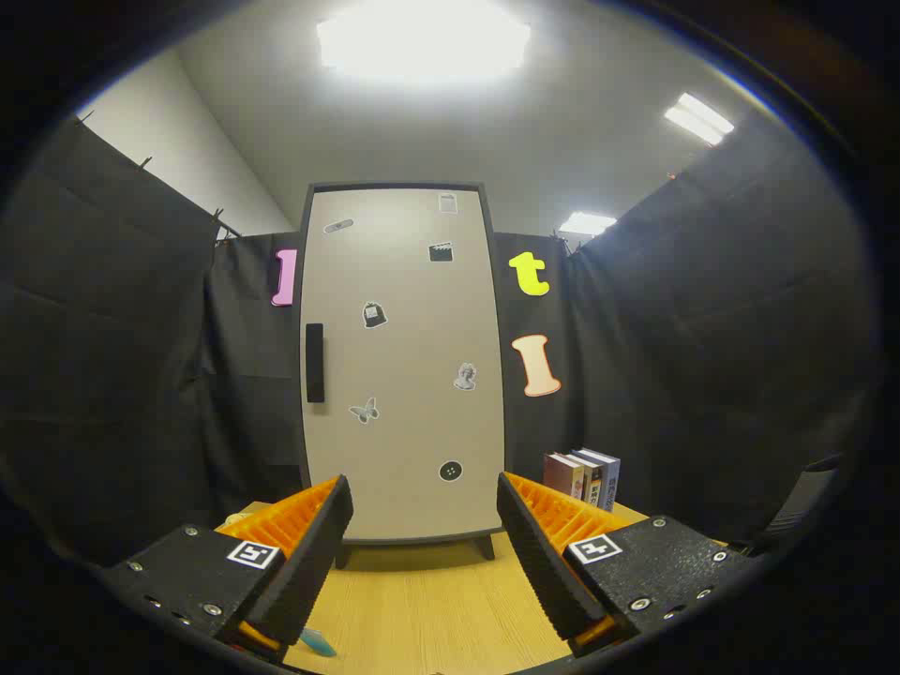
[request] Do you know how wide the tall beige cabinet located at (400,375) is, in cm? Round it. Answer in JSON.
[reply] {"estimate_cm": 33}
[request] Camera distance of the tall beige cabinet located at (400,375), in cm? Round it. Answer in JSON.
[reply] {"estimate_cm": 49}
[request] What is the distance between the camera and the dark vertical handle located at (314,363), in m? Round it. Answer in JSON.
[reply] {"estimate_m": 0.47}
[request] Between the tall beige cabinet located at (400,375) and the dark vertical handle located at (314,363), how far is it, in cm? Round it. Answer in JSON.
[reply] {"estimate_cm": 14}
